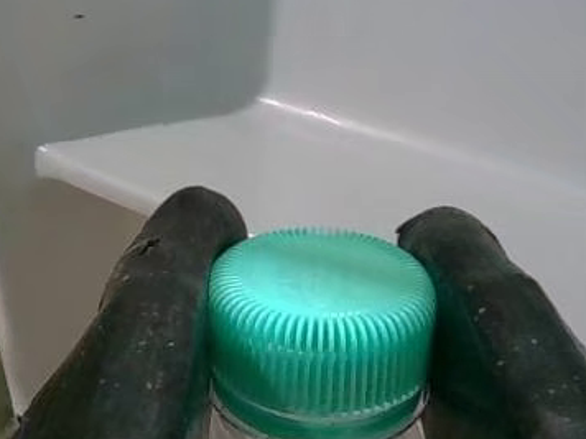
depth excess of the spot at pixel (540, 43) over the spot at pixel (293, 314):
0.079 metres
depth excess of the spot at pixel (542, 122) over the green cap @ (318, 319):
0.086 metres
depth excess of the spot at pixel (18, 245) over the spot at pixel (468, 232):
0.107 metres
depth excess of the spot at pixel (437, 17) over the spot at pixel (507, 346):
0.095 metres
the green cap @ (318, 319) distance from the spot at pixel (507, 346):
0.019 metres
